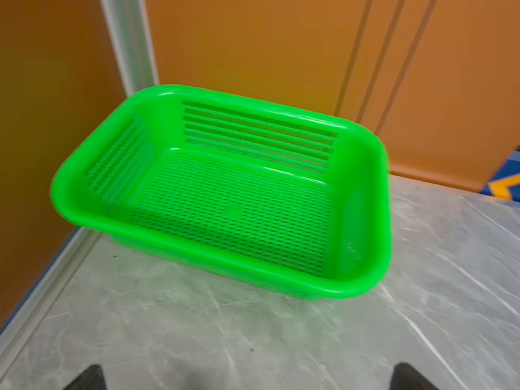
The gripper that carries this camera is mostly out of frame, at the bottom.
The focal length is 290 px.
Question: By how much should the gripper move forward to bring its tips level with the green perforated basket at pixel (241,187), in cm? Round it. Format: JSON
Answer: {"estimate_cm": 37}

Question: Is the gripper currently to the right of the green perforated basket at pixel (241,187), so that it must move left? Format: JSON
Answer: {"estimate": true}

